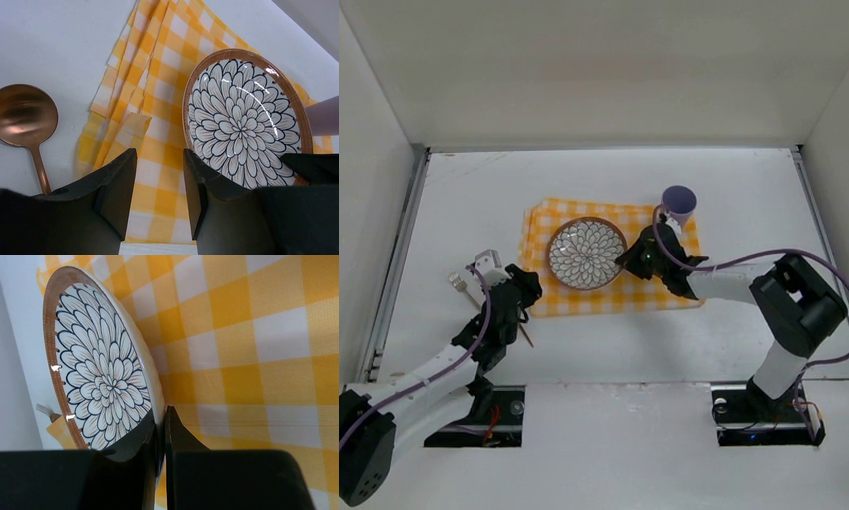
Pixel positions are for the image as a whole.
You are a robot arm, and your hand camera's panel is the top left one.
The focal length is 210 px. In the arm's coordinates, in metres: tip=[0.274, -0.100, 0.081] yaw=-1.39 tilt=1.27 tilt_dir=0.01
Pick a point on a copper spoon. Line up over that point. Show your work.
Copper spoon: pixel (26, 114)
Where the gripper would land: (130, 167)
Gap right in the image ≈ -0.093 m
Gap up in the image ≈ 0.032 m
Image right, in the arm's axes = (cos(yaw), sin(yaw)) = (cos(-1.39), sin(-1.39)) = (0.180, -0.984)
Image up, in the arm's axes = (-sin(yaw), cos(yaw)) = (0.984, 0.180)
Move = gap right × image right + gap up × image up = -0.093 × (0.180, -0.984) + 0.032 × (0.984, 0.180) = (0.015, 0.097) m
New position = tip + move = (0.274, -0.100) + (0.015, 0.097) = (0.289, -0.003) m
Distance to move = √(0.015² + 0.097²) = 0.098 m
Lined up already (within 0.02 m)? 0.098 ≥ 0.02, so no
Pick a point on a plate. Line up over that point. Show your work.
Plate: pixel (243, 117)
Where the gripper would land: (130, 167)
Gap right in the image ≈ 0.162 m
Gap up in the image ≈ 0.083 m
Image right, in the arm's axes = (cos(yaw), sin(yaw)) = (cos(-1.39), sin(-1.39)) = (0.180, -0.984)
Image up, in the arm's axes = (-sin(yaw), cos(yaw)) = (0.984, 0.180)
Move = gap right × image right + gap up × image up = 0.162 × (0.180, -0.984) + 0.083 × (0.984, 0.180) = (0.111, -0.144) m
New position = tip + move = (0.274, -0.100) + (0.111, -0.144) = (0.385, -0.244) m
Distance to move = √(0.111² + (-0.144)²) = 0.182 m
Lined up already (within 0.02 m)? 0.182 ≥ 0.02, so no
